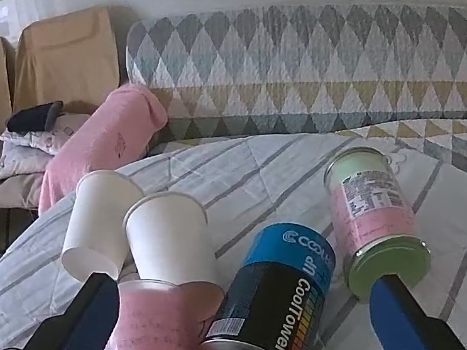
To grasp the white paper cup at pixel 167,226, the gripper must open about 6.0 centimetres.
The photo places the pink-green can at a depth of 26.7 centimetres.
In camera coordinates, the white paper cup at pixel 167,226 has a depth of 28.6 centimetres.
